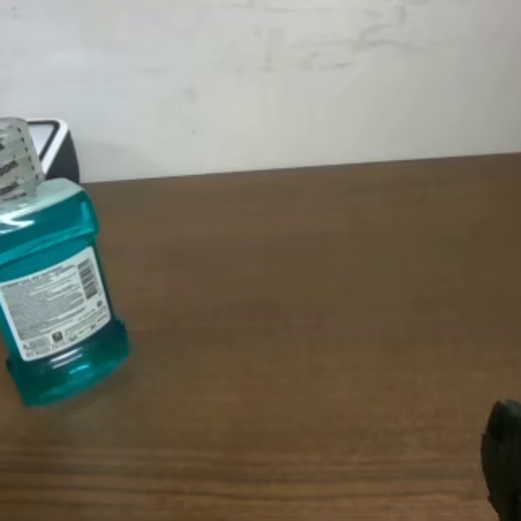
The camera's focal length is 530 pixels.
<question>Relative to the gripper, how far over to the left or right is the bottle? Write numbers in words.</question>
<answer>Eleven centimetres to the left.</answer>
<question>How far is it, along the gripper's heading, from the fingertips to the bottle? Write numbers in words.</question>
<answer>Eighteen centimetres.</answer>
